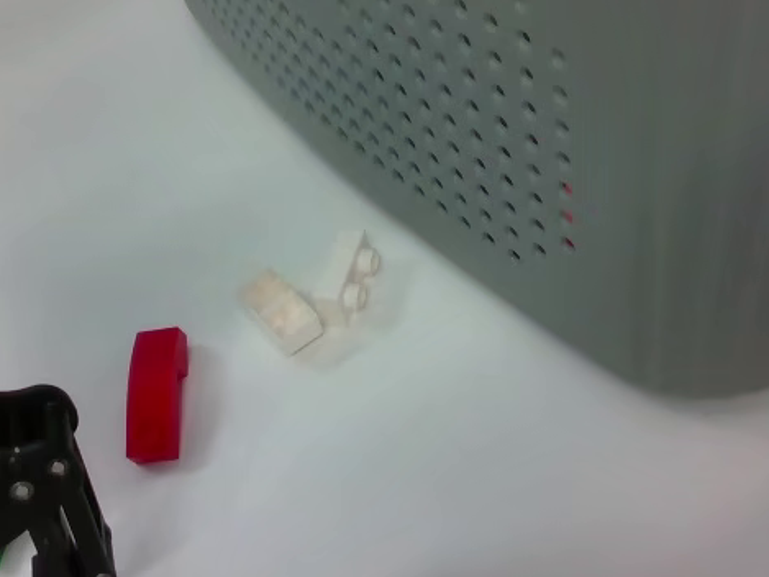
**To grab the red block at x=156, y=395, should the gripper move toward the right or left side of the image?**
left

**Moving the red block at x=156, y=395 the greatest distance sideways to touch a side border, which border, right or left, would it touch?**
right

